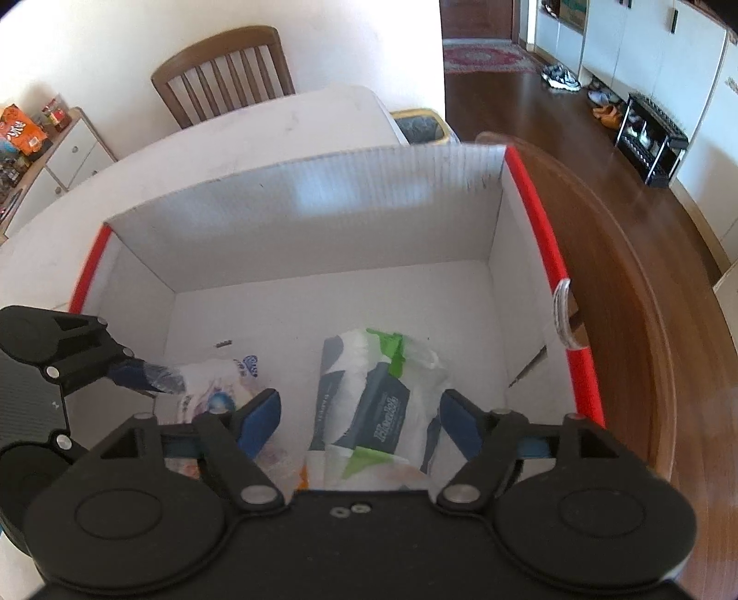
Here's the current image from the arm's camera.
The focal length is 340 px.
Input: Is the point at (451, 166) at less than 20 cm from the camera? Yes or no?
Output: Yes
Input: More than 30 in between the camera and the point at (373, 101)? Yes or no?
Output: No
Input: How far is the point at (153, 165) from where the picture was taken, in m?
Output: About 0.421 m
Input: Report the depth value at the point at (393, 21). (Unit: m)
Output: About 0.778 m
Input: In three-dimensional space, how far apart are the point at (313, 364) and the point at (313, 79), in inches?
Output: About 43.2 in
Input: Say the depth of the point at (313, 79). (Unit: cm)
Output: About 94.8 cm
